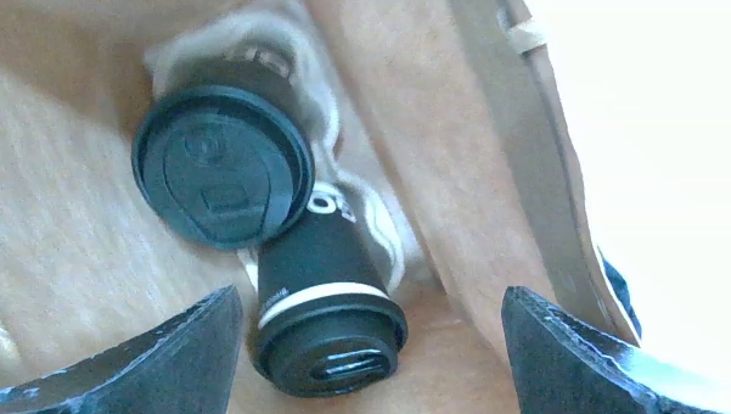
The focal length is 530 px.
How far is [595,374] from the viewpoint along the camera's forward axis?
85mm

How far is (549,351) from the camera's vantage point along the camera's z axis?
108 millimetres

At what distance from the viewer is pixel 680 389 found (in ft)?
0.24

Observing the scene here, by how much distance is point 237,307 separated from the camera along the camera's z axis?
0.479ft

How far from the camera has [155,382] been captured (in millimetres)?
91

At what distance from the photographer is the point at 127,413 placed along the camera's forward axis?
0.263 feet

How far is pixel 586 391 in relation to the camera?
88 mm

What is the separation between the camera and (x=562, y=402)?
0.10 m

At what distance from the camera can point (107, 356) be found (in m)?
0.10
